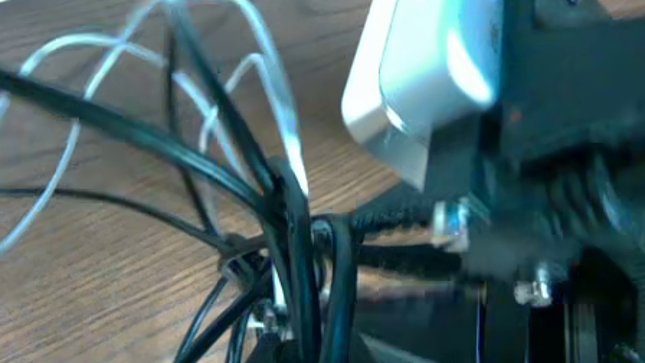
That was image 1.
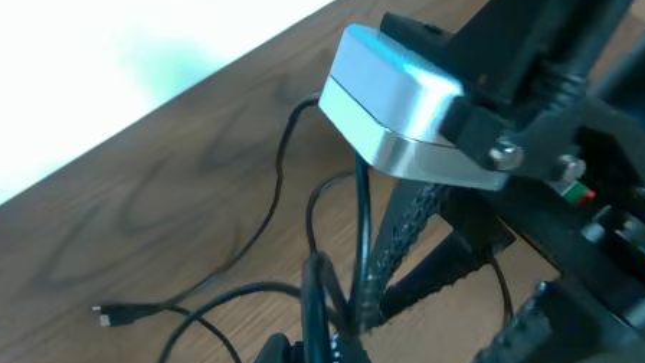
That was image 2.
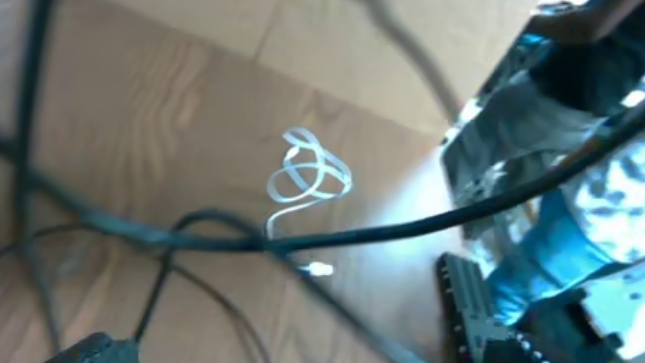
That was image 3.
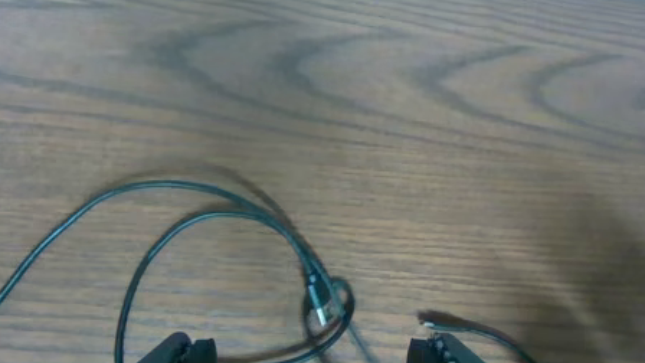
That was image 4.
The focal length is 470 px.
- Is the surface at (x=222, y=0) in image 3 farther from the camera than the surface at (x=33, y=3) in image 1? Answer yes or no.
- Yes.
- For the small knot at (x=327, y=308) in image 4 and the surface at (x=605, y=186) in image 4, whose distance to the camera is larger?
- The surface at (x=605, y=186) in image 4.
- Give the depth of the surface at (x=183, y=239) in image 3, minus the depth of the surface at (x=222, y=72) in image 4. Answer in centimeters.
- 16 centimeters.
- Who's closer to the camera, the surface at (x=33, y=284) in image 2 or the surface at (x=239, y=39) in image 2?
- The surface at (x=33, y=284) in image 2.
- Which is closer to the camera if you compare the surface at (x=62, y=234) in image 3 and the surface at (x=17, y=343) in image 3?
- The surface at (x=17, y=343) in image 3.
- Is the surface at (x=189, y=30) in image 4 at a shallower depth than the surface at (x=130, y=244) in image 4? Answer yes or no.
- No.
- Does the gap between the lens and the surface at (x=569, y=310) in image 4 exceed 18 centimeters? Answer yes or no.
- Yes.
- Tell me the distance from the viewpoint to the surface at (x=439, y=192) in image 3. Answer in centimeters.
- 81 centimeters.
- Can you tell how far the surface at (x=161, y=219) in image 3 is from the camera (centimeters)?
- 51 centimeters.
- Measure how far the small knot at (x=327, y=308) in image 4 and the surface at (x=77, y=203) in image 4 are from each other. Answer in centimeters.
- 18 centimeters.
